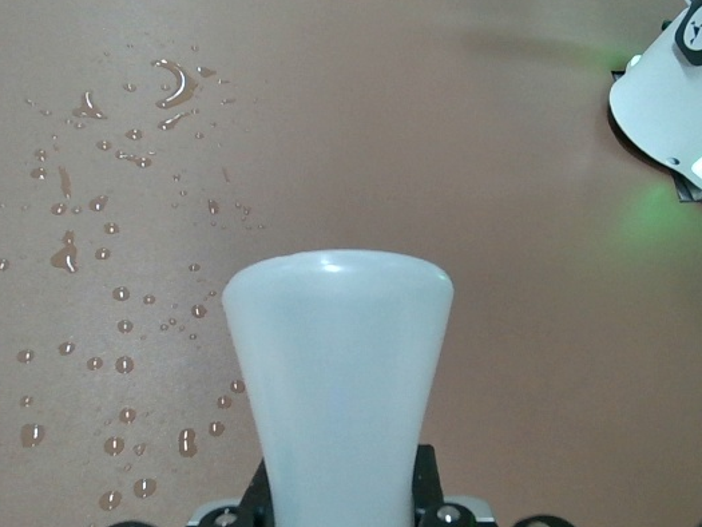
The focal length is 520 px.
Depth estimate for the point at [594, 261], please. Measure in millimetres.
432 mm
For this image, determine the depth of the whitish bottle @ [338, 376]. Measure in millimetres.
127 mm
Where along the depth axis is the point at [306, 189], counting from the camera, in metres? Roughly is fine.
0.42 m
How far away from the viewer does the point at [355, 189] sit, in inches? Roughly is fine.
17 in
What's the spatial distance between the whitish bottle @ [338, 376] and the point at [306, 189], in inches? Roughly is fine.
12 in
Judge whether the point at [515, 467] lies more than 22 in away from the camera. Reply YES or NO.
NO
